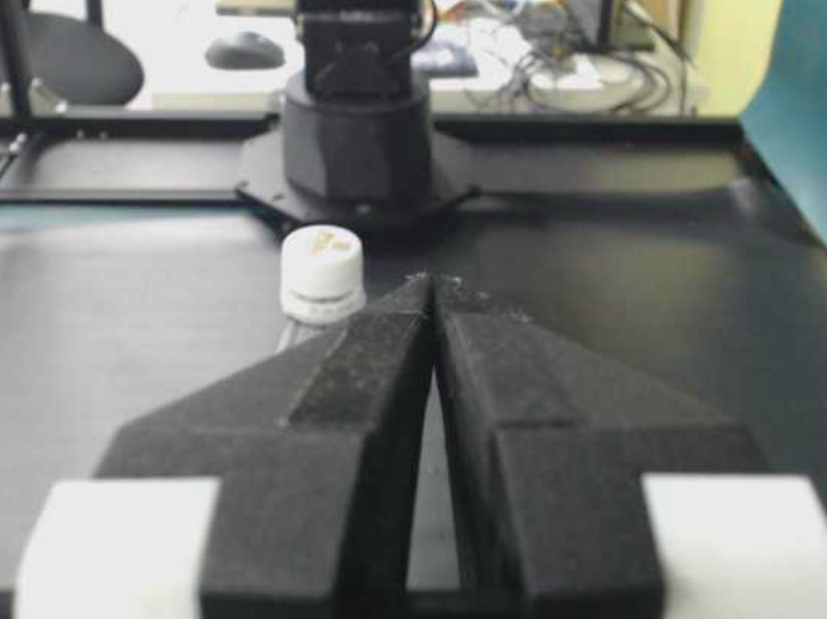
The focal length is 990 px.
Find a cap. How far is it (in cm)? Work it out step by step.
Pixel: (320, 271)
Edges: (280, 276), (362, 276)
Span in pixels = 362 − 280 = 82 px
True span ≈ 3.2 cm
Depth = focal length × true span / span in pixels = 990 × 3.2 / 82 = 38.6 cm
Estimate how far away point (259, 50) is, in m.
1.200
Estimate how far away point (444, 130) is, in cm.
96.1
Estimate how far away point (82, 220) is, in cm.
80.2
